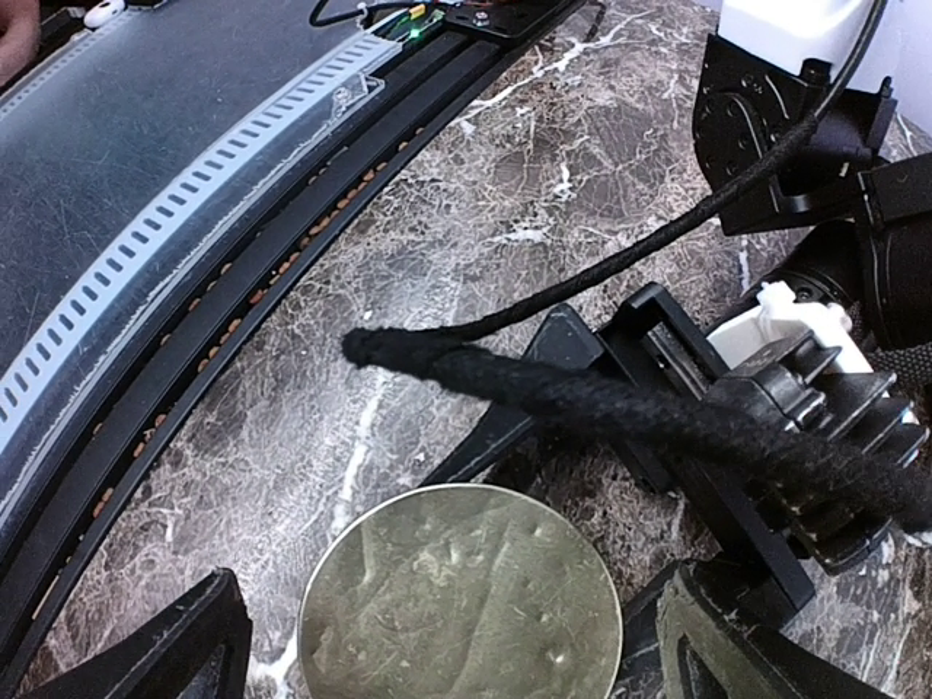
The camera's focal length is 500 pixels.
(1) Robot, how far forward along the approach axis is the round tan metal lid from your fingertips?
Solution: 1.4 centimeters.
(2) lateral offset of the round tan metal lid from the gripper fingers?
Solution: Right 0.1 centimeters.
